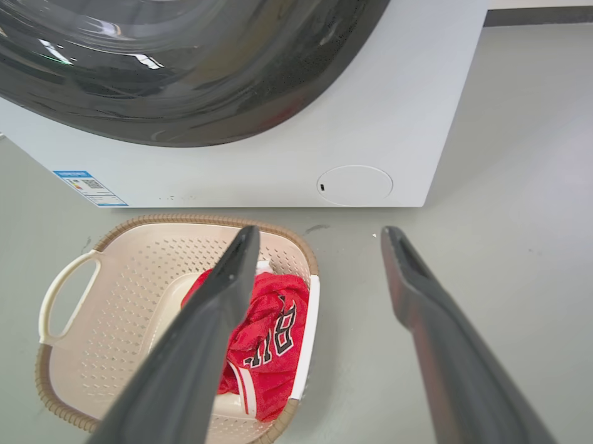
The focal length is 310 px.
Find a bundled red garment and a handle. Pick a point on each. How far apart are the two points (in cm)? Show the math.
Bundled red garment: pixel (265, 343), depth: about 37.7 cm
Handle: pixel (48, 339), depth: about 33.7 cm
Gap in the image plane: about 24.0 cm
Depth gap = 37.7 - 33.7 = 4.0 cm
Total distance = sqrt(gap in the image plane^2 + depth gap^2) = sqrt(24.0^2 + 4.0^2) = 24.3 cm
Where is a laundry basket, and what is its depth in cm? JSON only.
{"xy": [154, 253], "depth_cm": 46.1}
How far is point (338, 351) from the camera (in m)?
0.438
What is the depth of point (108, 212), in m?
0.644
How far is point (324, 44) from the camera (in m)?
0.243
